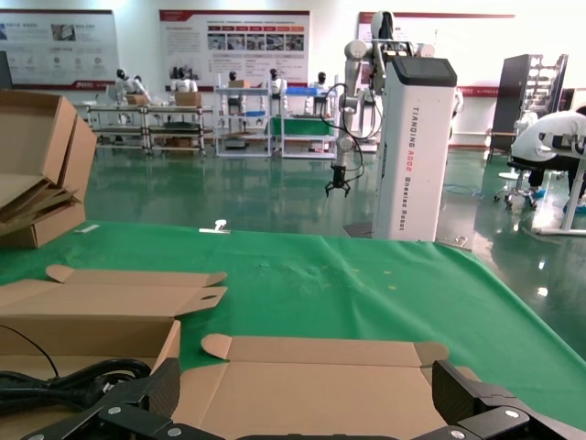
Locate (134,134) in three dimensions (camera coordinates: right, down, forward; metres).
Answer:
(-2.627, -1.427, 5.835)

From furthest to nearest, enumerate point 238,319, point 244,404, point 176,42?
1. point 176,42
2. point 238,319
3. point 244,404

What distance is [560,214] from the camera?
10.684 ft

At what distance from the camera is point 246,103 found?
231.48 inches

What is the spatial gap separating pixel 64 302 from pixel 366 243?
580 millimetres

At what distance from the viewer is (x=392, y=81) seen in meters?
1.460

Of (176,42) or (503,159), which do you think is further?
(176,42)

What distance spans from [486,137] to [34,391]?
6.456m

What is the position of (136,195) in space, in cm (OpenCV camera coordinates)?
(-163.3, -26.8, 369.6)

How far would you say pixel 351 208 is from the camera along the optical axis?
347.7 cm

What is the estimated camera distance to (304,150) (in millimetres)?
5784

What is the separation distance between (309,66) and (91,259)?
19.088 feet

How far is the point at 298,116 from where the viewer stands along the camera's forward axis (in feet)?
17.794

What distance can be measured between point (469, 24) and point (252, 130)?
3.647 metres

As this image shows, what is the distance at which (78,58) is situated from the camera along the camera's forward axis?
5.697 m

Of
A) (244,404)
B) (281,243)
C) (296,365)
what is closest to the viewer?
(244,404)

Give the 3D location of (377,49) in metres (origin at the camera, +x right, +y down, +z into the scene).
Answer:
(0.409, -0.851, 1.760)

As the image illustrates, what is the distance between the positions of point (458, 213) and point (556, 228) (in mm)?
758

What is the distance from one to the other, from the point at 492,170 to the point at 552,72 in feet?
4.664

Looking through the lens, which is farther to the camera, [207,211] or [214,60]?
[214,60]

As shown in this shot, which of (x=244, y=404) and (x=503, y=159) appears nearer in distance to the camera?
(x=244, y=404)

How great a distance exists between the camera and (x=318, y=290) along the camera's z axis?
0.604 meters

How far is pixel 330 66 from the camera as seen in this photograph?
5.814 m
